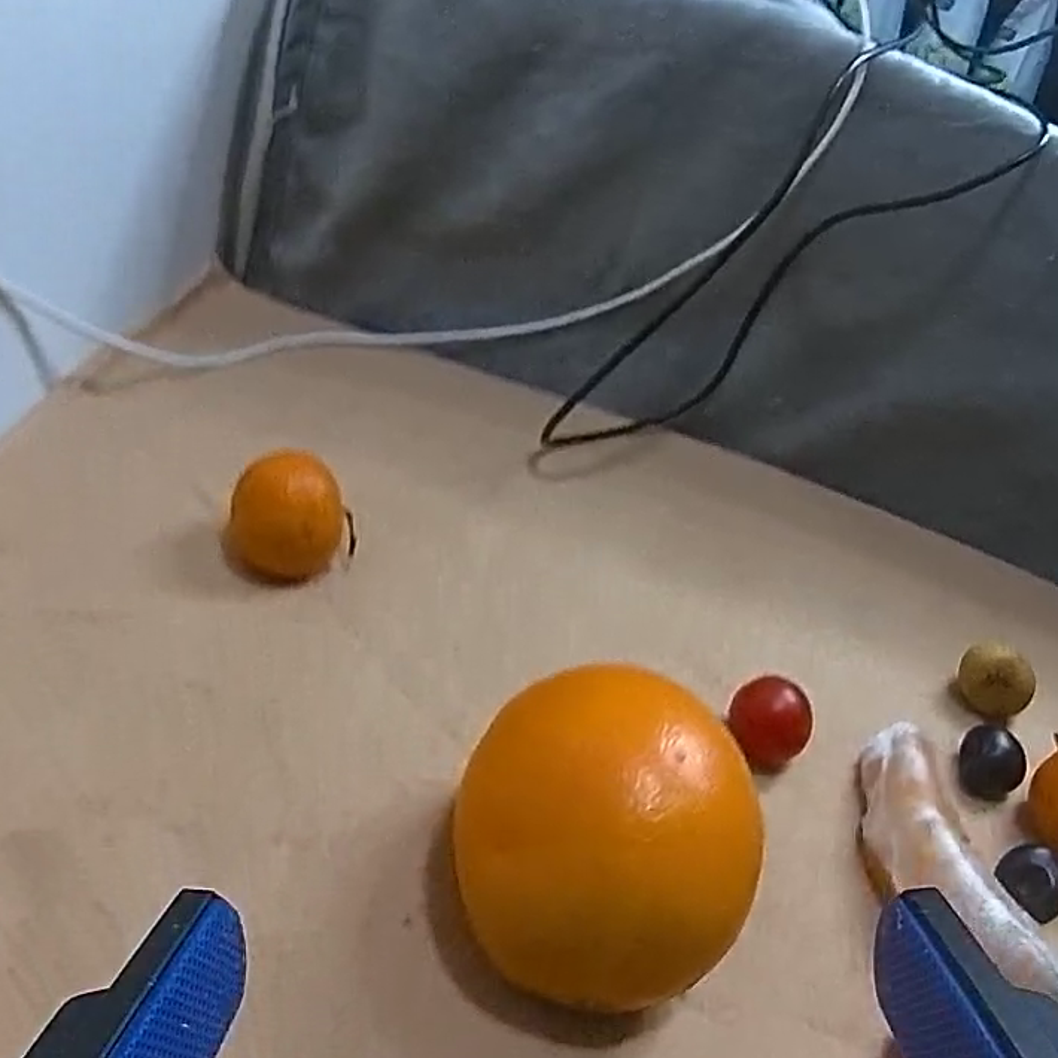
Which is closer: the small tangerine, the grey-covered ledge?
=> the small tangerine
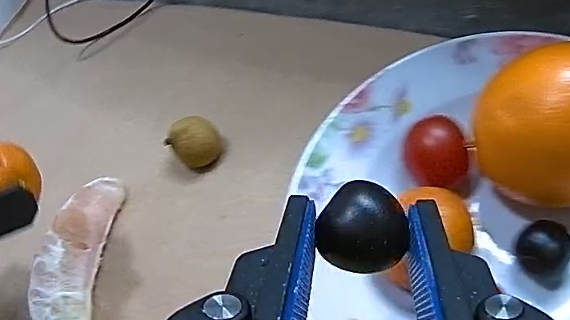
Which is closer: the brown longan, the red tomato?
=> the red tomato
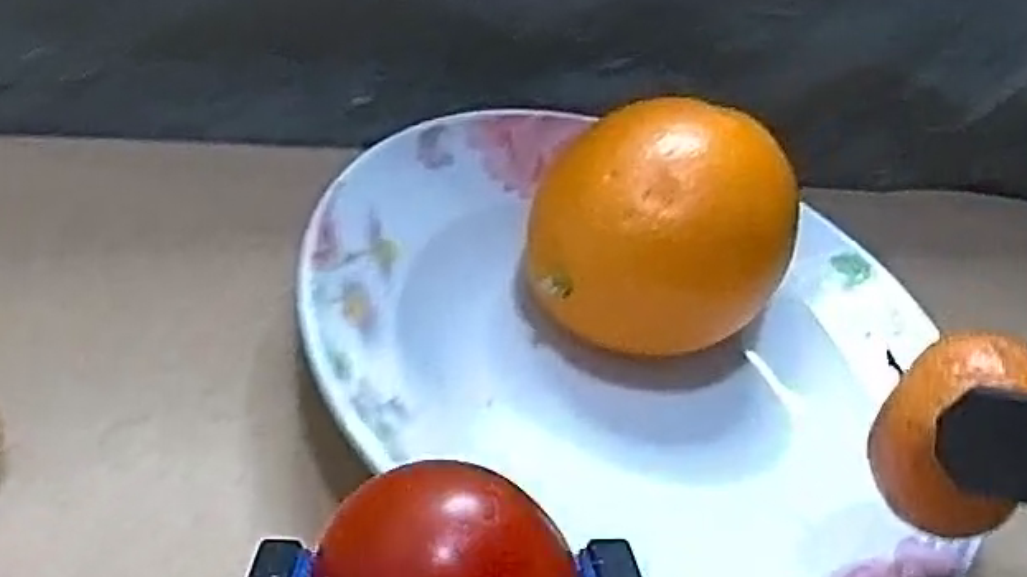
Which is closer: the plate, the mandarin?
=> the mandarin
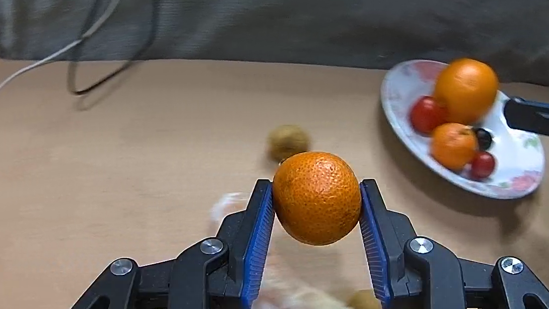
Which is closer: the small orange mandarin, the plate?
=> the small orange mandarin
